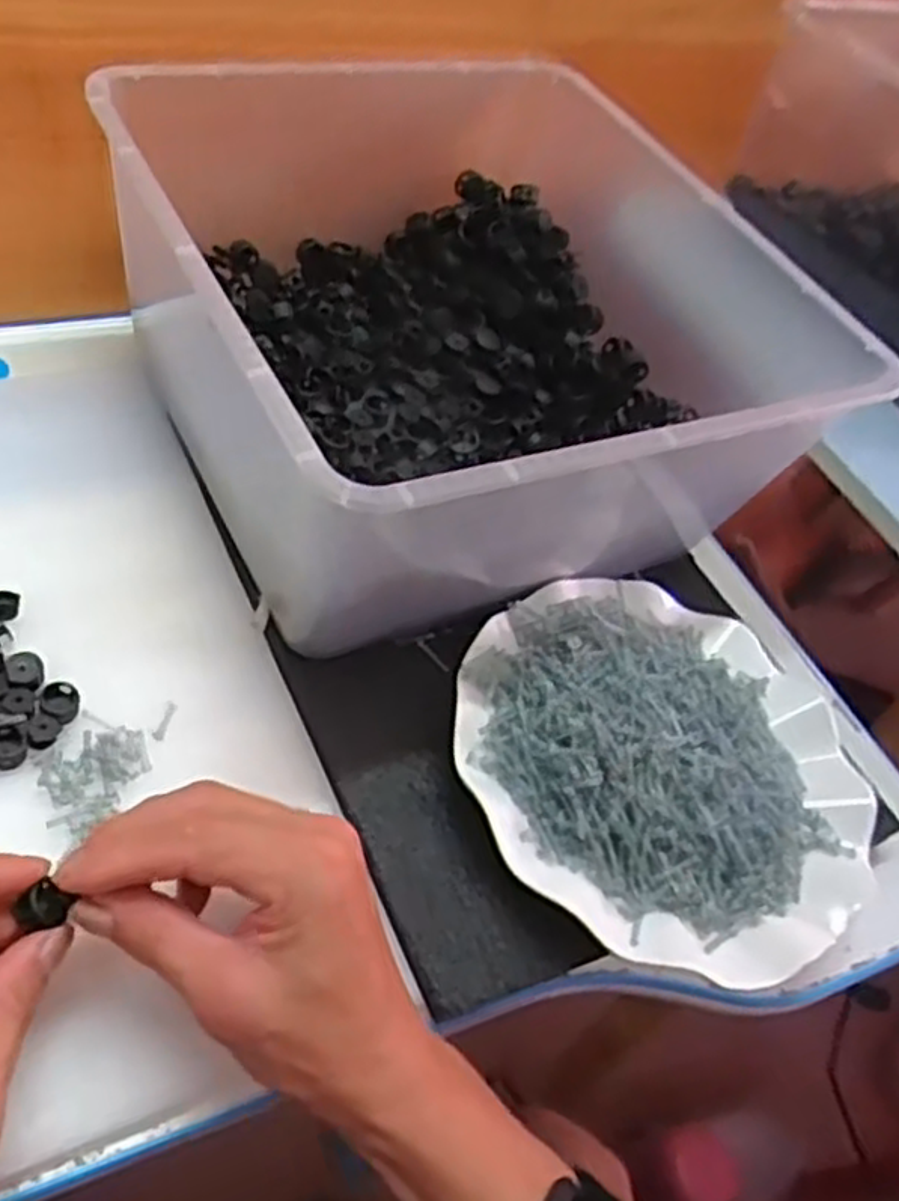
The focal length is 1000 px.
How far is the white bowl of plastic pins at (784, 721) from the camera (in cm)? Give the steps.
Opposite edges: (464, 785), (870, 785)
Actual span ≈ 17.6 cm
Span in the image = 870 - 464 = 406 px
Depth = focal length × actual span / span in the image = 1000 × 17.6 / 406 = 43.3 cm
